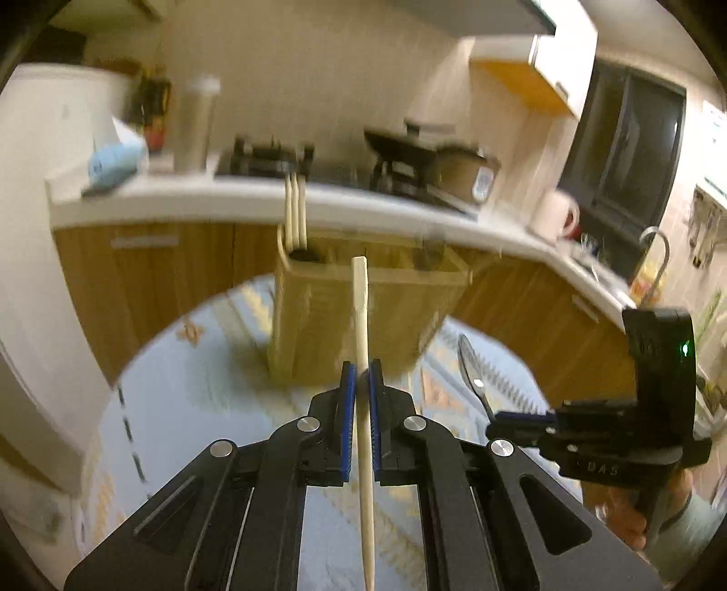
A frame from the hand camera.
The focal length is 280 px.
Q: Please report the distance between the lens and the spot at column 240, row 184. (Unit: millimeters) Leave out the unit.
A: 437
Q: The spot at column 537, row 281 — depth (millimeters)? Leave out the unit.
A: 958
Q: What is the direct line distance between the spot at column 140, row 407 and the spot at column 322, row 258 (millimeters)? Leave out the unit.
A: 235
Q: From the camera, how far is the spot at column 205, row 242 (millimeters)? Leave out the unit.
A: 438
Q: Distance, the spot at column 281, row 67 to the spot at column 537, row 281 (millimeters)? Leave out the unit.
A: 1251
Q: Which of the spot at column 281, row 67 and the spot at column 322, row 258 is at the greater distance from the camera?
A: spot at column 281, row 67
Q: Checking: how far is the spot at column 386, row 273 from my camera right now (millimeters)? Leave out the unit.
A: 224
